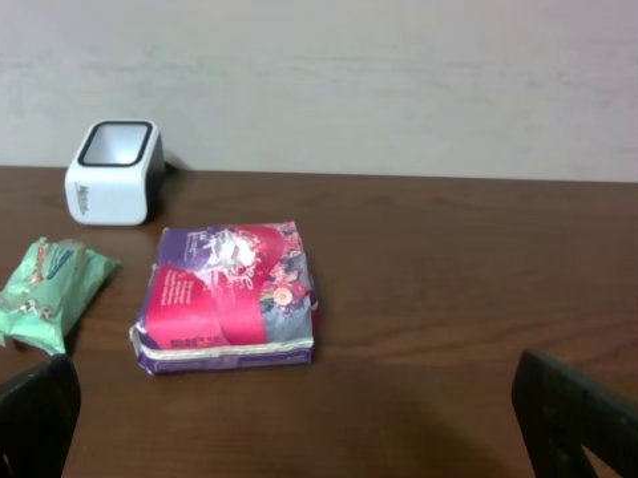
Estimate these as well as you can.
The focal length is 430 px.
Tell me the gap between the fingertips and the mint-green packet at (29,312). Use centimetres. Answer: 28.6 cm.
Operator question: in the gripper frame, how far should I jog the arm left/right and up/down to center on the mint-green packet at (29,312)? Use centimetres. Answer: Left by 18.9 cm, then down by 10.7 cm.
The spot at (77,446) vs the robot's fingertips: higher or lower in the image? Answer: Lower.
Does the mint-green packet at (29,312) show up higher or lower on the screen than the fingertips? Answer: Higher.
